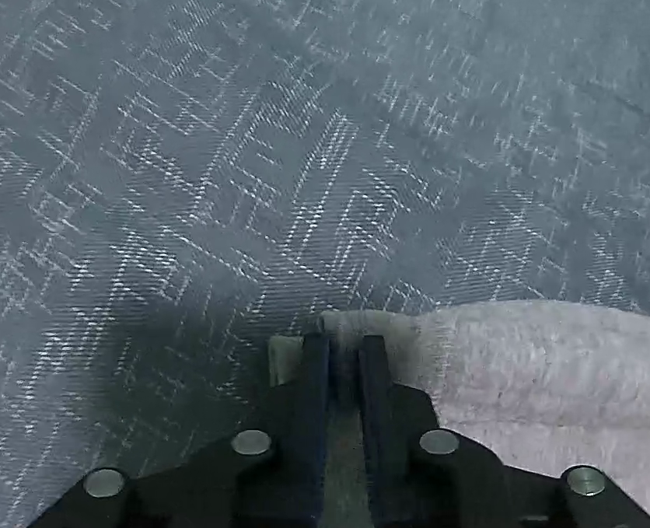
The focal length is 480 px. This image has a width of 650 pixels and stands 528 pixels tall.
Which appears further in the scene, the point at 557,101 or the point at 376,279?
the point at 557,101

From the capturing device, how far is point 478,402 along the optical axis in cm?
12.7

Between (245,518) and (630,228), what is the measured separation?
19.5 centimetres

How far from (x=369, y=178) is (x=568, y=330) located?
8.2cm

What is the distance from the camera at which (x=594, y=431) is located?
0.132 m

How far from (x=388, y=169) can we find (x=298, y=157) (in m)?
0.032

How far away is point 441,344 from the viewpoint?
0.123 metres

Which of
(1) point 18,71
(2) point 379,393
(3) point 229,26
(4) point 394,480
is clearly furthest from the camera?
(3) point 229,26

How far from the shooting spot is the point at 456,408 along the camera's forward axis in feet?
0.422

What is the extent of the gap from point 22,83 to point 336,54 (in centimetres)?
12.4

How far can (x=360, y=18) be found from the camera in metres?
0.187

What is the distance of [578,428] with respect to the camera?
131 mm

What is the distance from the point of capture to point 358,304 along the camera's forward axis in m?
0.146

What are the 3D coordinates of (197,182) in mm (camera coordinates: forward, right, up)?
(147, -41, 25)

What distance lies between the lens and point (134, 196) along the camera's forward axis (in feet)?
0.461

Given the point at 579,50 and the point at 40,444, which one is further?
the point at 579,50

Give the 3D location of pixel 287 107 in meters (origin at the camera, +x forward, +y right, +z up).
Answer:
(0.163, -0.014, 0.055)

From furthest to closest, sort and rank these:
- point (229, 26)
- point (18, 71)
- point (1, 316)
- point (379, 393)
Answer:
point (229, 26) → point (18, 71) → point (1, 316) → point (379, 393)

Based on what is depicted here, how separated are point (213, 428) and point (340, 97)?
12.2 centimetres

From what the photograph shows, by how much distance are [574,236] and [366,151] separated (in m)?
0.091

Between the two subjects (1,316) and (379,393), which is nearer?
(379,393)

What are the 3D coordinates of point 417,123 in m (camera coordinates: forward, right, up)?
(0.173, 0.035, 0.053)

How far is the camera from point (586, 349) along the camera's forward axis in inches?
4.90
